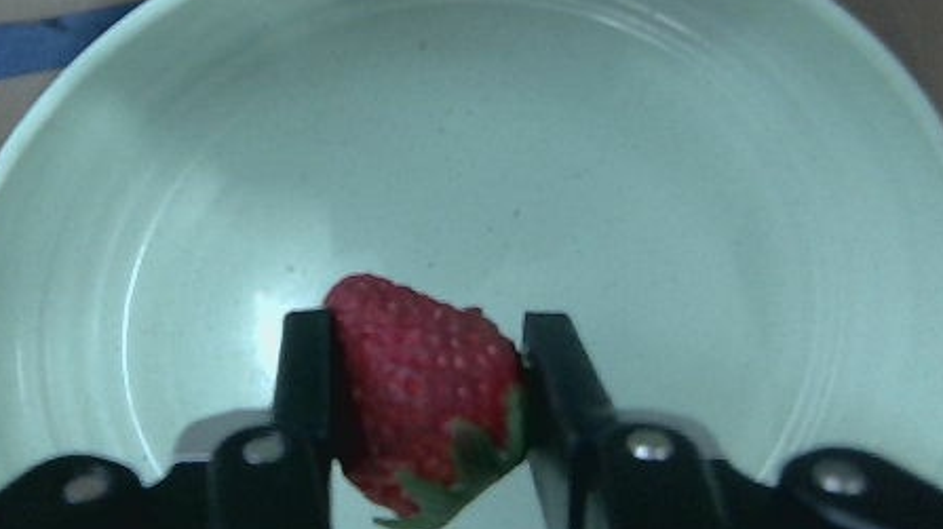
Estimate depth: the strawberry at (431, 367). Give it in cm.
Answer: 14.1 cm
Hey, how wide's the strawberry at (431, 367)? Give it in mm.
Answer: 25 mm
